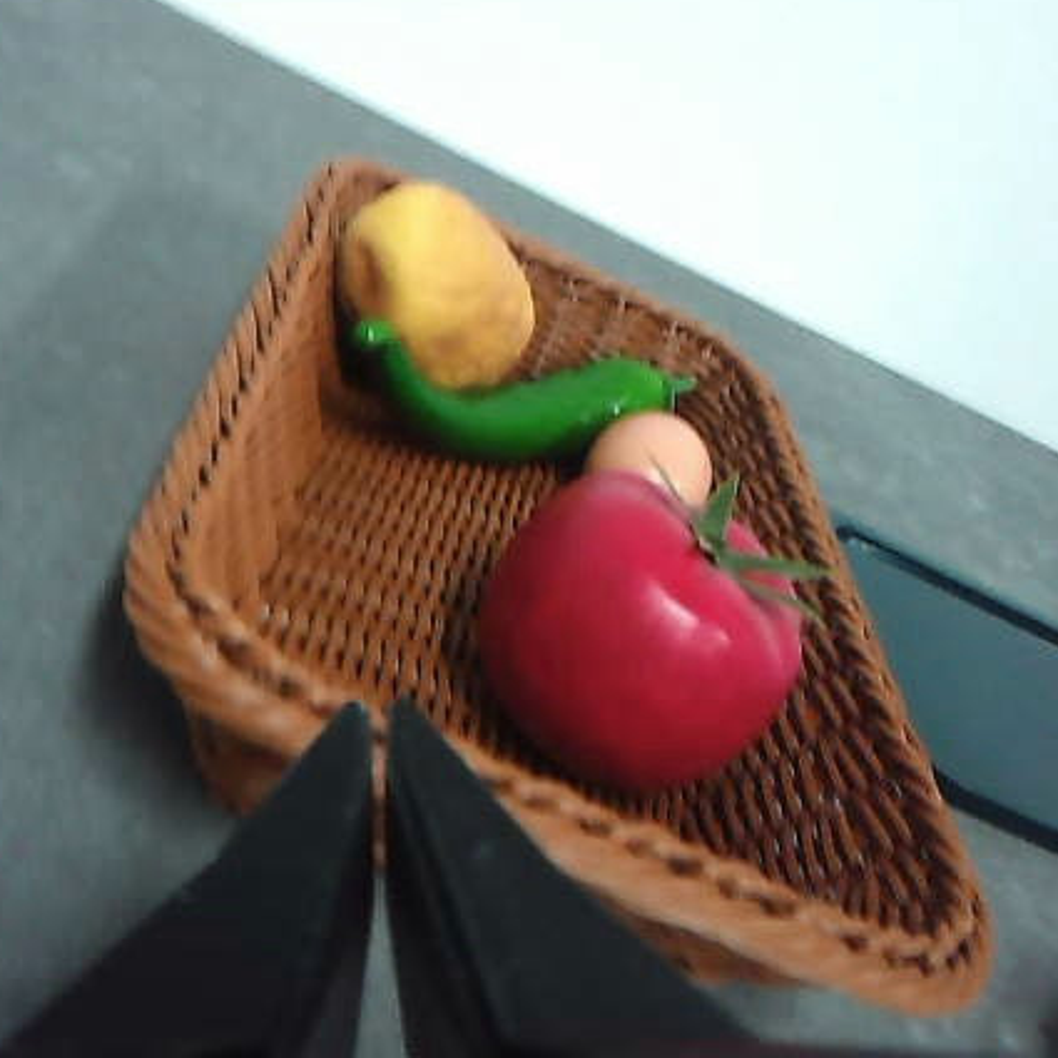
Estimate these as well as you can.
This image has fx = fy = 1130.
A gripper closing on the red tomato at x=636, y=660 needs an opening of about 2.9 in.
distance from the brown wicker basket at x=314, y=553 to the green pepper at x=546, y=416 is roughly 4.4 in
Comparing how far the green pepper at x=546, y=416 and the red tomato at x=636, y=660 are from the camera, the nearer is the red tomato.
